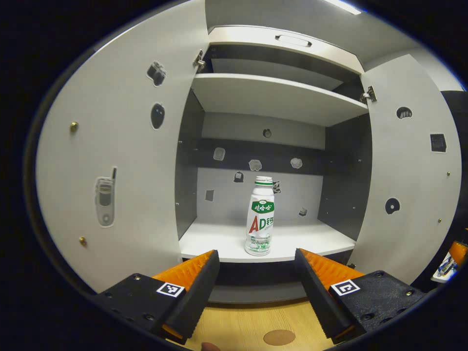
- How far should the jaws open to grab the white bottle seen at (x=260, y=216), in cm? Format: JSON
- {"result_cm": 5.3}
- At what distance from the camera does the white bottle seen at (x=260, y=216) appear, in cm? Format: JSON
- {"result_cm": 29.9}
